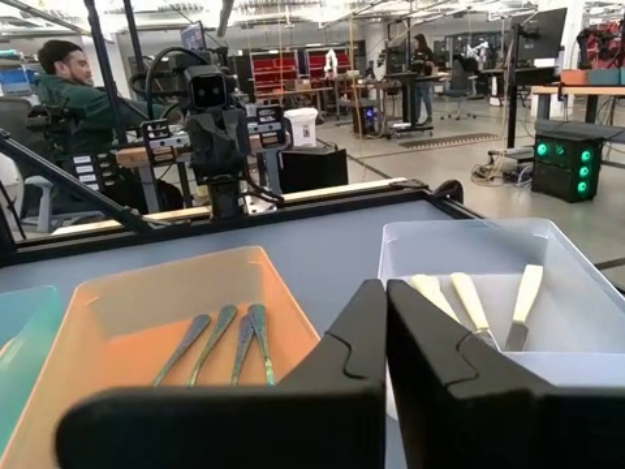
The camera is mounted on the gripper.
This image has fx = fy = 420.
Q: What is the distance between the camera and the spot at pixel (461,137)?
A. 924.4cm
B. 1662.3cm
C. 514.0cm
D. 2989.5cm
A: C
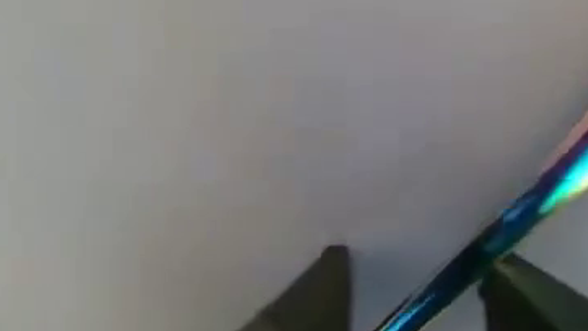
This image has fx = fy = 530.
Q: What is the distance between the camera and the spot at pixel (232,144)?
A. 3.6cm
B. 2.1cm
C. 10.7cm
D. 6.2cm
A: C
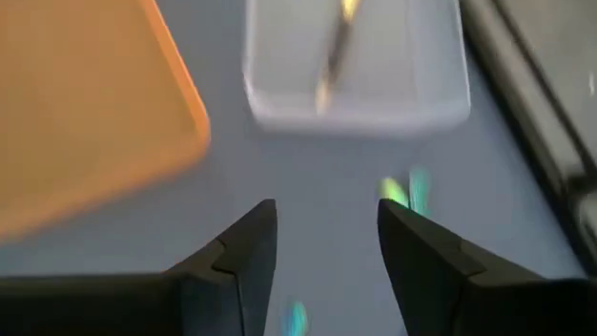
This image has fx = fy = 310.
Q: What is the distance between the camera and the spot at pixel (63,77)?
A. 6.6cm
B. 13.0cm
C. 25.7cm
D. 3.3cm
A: C
